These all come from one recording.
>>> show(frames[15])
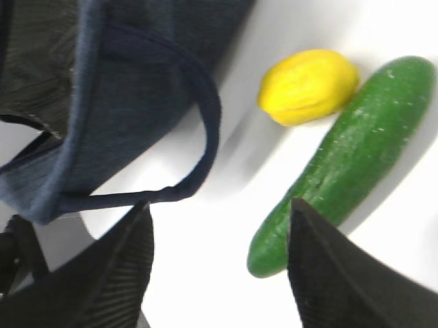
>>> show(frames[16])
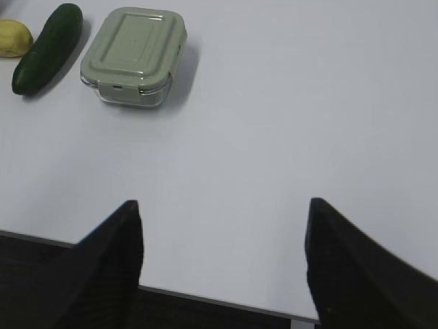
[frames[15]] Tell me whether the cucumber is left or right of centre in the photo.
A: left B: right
B
